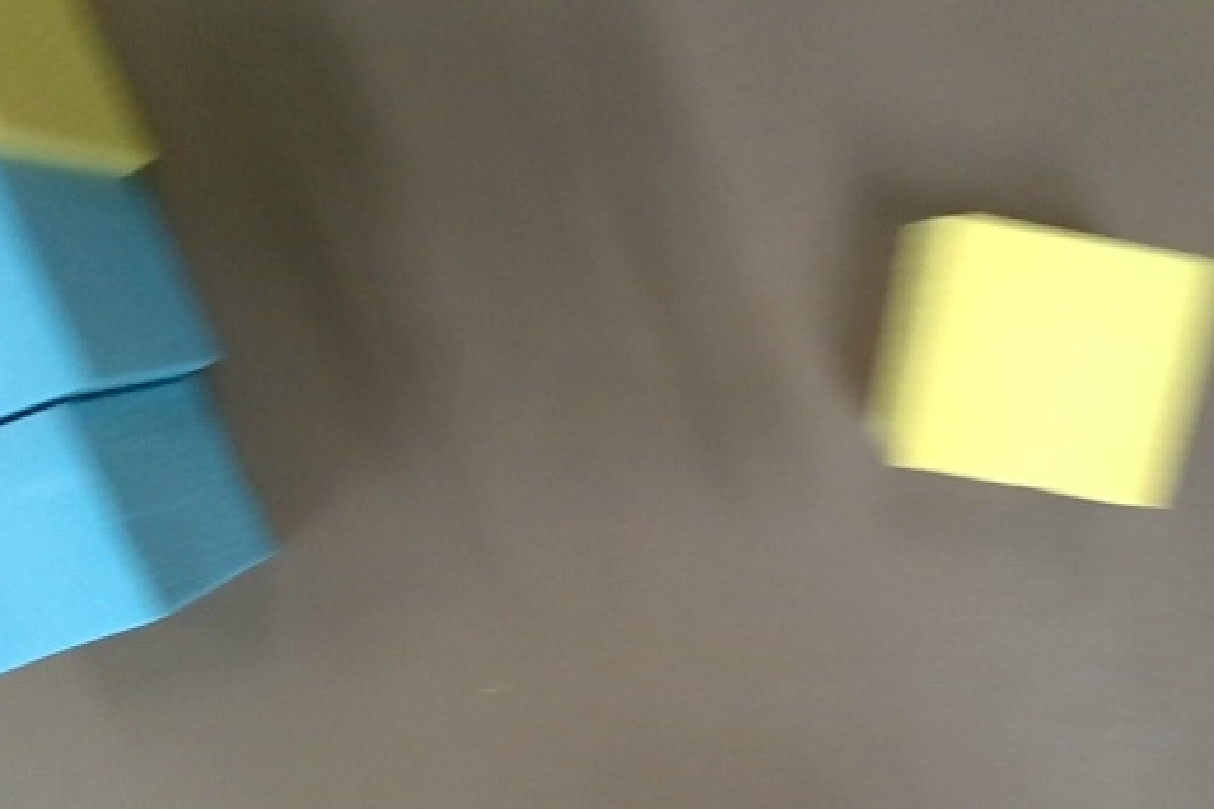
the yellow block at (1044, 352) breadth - 6.0 cm.
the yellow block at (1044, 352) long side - 9.7 cm.
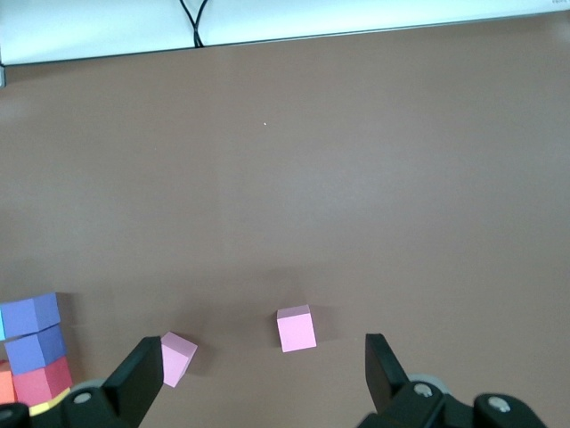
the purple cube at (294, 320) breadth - 6.0 cm.
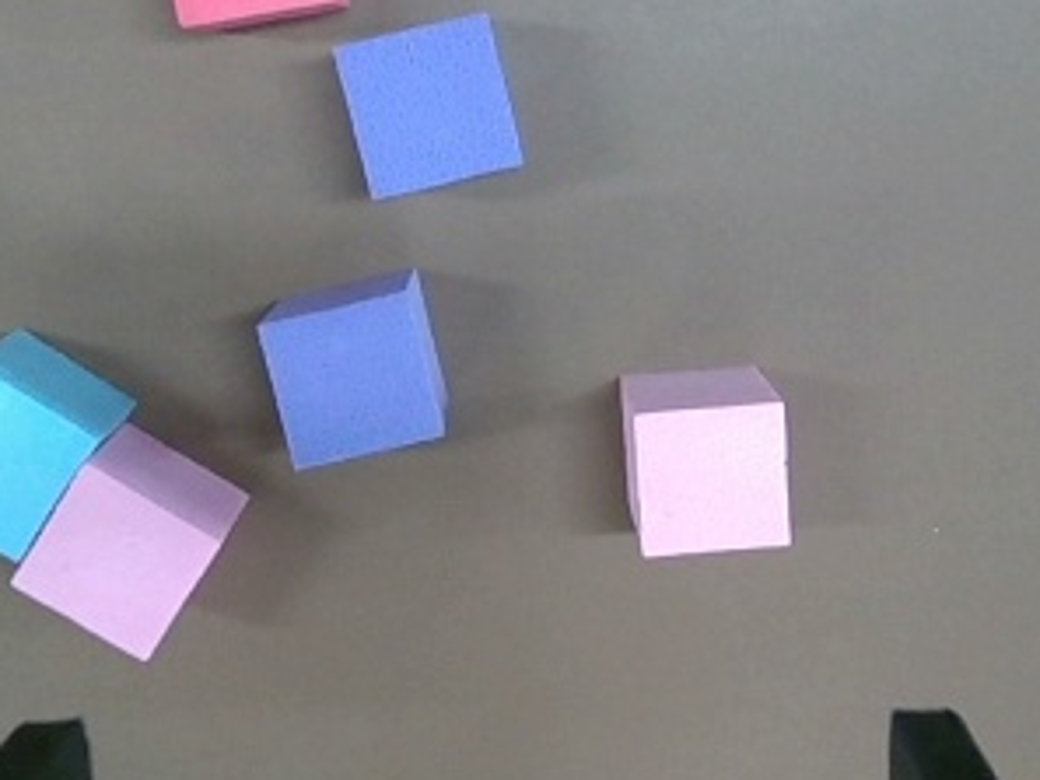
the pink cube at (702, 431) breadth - 6.3 cm.
